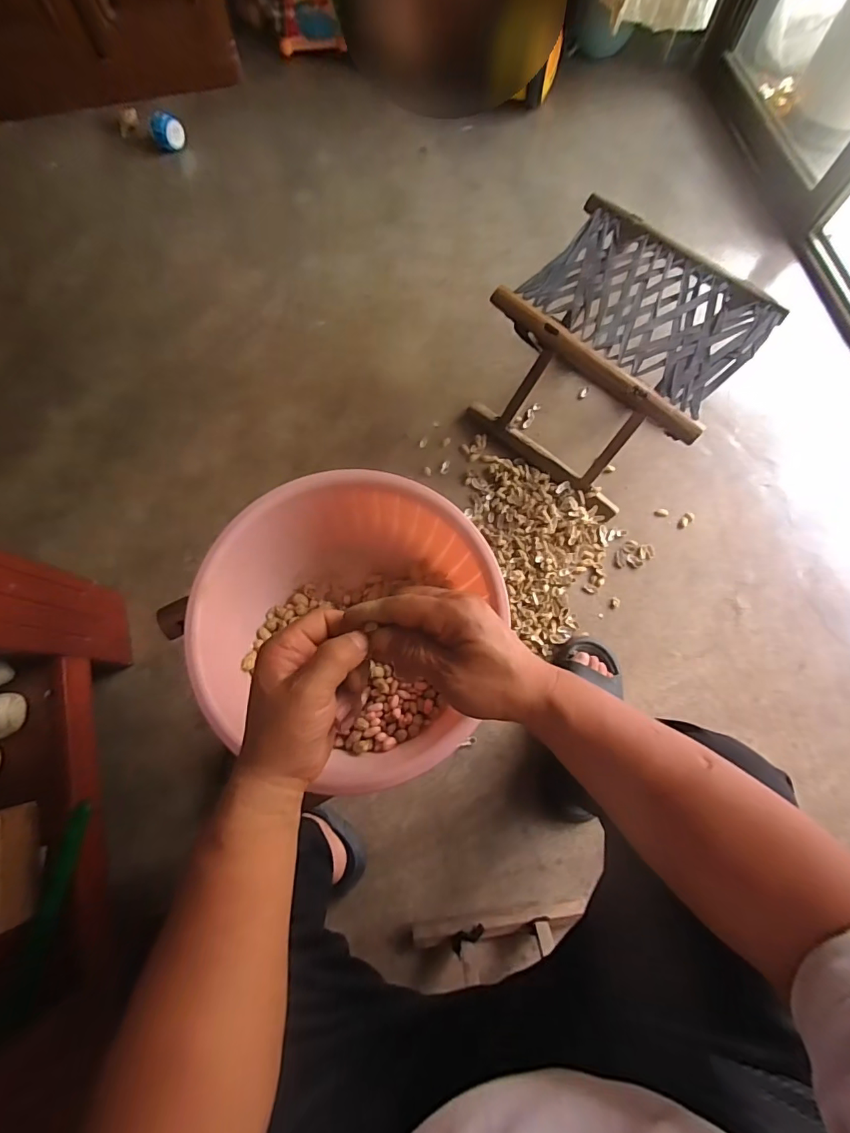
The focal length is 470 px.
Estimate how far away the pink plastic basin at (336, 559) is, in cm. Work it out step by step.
Endpoints: (184, 622), (510, 622)
Actual span ~ 35.1 cm
Span in pixels = 510 - 184 = 326 px
Distance from the camera = focal length * actual span / span in pixels = 470 * 35.1 / 326 = 50.6 cm
